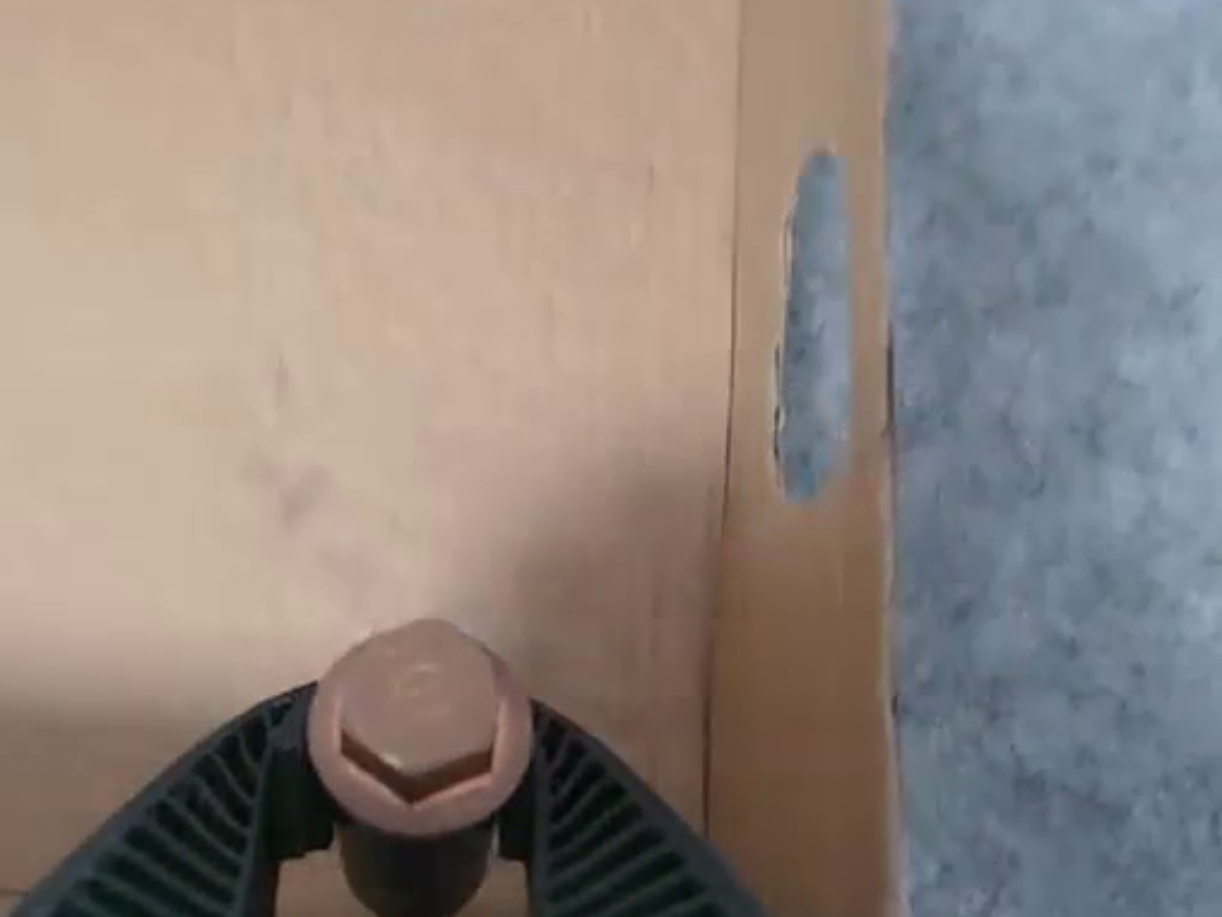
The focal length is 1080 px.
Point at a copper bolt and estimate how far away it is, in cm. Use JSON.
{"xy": [417, 720], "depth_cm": 10.6}
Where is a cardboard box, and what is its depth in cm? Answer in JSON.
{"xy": [171, 330], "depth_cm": 18.7}
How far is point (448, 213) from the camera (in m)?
0.190
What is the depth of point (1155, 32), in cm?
19.4
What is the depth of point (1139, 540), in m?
0.175
